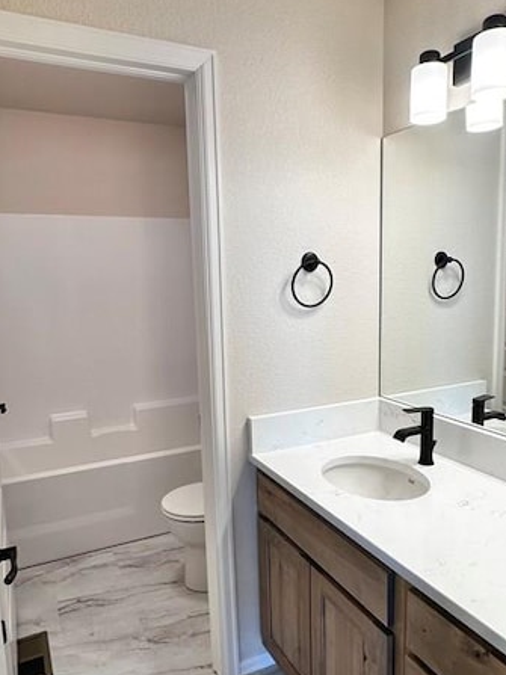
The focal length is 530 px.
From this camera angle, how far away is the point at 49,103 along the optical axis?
8.60 ft

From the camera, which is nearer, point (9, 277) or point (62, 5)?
point (62, 5)

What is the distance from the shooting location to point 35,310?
290cm

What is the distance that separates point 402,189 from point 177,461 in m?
2.00

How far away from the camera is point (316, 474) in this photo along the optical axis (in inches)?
65.0

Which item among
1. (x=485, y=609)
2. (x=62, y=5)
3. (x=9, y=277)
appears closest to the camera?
(x=485, y=609)

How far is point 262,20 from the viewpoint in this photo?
175cm

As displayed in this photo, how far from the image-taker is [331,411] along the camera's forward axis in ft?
6.50

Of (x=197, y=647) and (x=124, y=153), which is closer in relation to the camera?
(x=197, y=647)

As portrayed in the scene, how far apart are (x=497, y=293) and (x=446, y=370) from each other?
0.34 m

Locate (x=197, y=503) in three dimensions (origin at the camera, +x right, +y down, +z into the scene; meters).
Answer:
(-0.26, 0.78, 2.46)

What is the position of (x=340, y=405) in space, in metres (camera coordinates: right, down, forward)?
(0.34, 0.27, 2.00)

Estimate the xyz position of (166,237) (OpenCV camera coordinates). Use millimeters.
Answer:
(-501, -583, 3178)

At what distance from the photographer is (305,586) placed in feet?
5.11

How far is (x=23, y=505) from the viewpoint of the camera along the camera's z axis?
271cm

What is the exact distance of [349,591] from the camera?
1336 mm

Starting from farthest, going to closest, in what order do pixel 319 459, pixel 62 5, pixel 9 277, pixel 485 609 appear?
1. pixel 9 277
2. pixel 319 459
3. pixel 62 5
4. pixel 485 609

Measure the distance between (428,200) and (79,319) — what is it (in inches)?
78.5

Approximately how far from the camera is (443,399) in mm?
1831

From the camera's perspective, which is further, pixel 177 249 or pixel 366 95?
pixel 177 249

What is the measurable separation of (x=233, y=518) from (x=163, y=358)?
1.53m

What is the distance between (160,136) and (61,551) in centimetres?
236

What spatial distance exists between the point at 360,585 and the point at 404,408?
766 millimetres
